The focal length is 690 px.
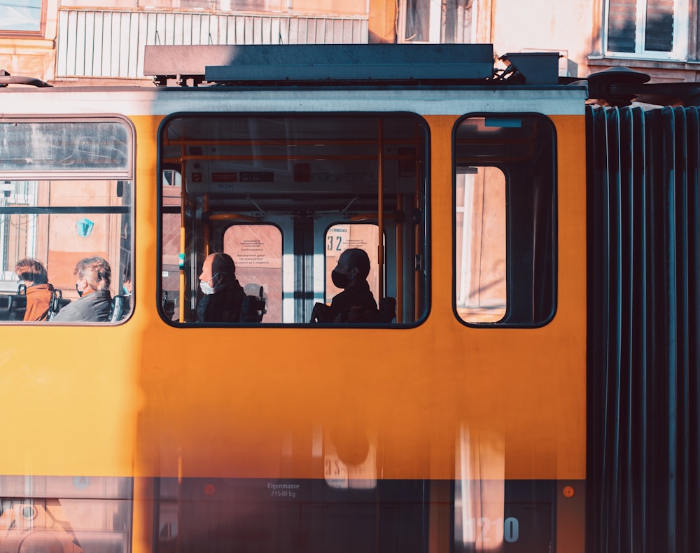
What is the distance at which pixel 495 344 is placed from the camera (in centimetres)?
338

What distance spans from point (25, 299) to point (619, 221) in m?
3.00

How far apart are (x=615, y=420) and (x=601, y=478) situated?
30 cm

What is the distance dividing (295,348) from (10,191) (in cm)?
164

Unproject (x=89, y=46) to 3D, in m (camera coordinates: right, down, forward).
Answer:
(-4.24, -3.75, 11.25)

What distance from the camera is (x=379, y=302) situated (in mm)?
3799

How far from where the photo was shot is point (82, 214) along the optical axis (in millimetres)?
3441

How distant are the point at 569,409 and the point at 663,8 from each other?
11.7 metres

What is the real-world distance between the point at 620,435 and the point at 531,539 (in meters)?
0.68

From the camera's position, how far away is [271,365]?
339cm

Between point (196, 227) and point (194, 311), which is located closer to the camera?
point (194, 311)

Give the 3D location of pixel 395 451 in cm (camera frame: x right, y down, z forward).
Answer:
(22, 85, 338)

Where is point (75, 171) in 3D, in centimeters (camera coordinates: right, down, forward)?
(-137, -52, 343)

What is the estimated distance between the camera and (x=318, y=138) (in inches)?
140

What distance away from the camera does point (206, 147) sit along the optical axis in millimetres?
3713

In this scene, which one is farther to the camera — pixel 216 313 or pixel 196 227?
pixel 196 227

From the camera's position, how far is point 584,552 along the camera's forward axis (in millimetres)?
3398

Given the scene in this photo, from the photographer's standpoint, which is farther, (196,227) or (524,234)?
(196,227)

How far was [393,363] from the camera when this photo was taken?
337 cm

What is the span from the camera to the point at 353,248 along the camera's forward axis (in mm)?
4020

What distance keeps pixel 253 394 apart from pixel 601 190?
79.4 inches
